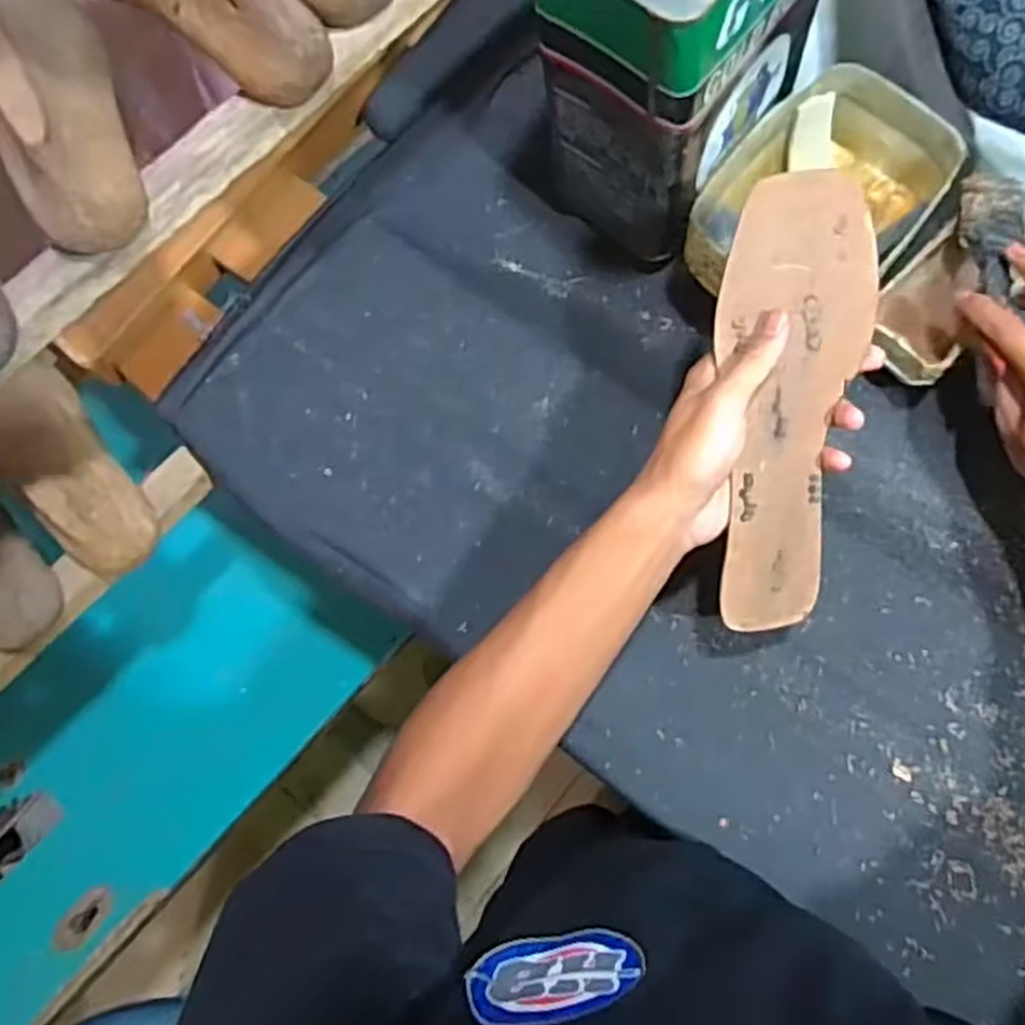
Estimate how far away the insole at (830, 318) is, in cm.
45.1
